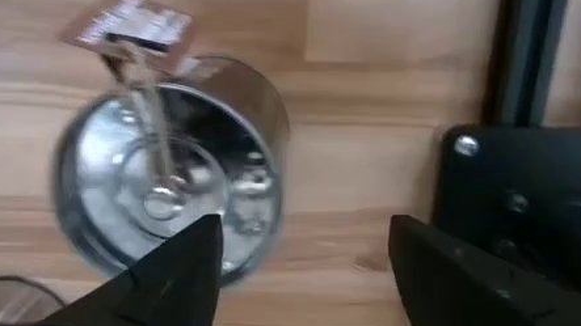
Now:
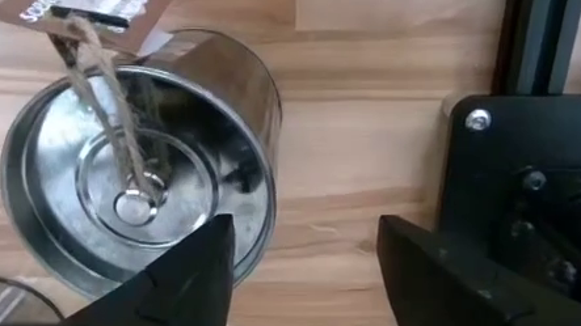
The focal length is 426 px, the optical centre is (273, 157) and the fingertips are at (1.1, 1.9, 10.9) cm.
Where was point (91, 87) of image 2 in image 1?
[133, 99]
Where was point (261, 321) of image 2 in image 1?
out of view
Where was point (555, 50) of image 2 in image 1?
[534, 88]
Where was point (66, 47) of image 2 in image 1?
[115, 66]
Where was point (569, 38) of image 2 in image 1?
[547, 78]
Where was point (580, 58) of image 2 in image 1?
[557, 96]
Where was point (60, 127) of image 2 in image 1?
[103, 132]
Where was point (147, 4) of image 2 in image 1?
[181, 33]
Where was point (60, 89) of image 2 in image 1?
[107, 100]
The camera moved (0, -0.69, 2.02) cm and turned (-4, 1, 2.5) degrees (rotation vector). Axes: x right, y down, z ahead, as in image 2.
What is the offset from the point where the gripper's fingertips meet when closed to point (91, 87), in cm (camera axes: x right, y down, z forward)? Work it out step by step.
Same point in image 1: (133, 99)
Lens distortion: small
Without the rotation = (133, 99) rotated by (4, -1, -2.5) degrees = (120, 74)
Disparity in x = 120 − 91 = 29 px
Pixels from centre = 120 − 273 = -153 px
Depth = (focal length × move right − pixels from centre × move ahead) / disparity = (426 × 0 − (-153) × 2.02) / 29 = (0 − (-309.06)) / 29 = 309.06 / 29 = 10.7 cm
Right of the camera = (x − centre x) × depth / focal length = (91 − 273) × 10.7 / 426 = -4.6 cm
Down from the camera = (y − centre y) × depth / focal length = (87 − 157) × 10.7 / 426 = -1.8 cm
Offset = (right, down, depth) − fingertips = (-4.6, -1.8, 10.7) − (1.1, 1.9, 10.9) = (-5.7, -3.7, -0.2) cm
If I closed now, would that point be between the fingertips? no
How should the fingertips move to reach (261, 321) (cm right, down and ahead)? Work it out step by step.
Same point in image 1: out of view, so can't triangulate
Depth by eye ≈ 24.8 cm
Right of the camera = (x − centre x) × depth / focal length = (261 − 273) × 24.8 / 426 = -0.7 cm
Down from the camera = (y − centre y) × depth / focal length = (321 − 157) × 24.8 / 426 = 9.5 cm
Offset = (right, down, depth) − fingertips = (-0.7, 9.5, 24.8) − (1.1, 1.9, 10.9) = (-1.8, 7.6, 13.9) cm
If I closed now, would that point be between the fingertips? no
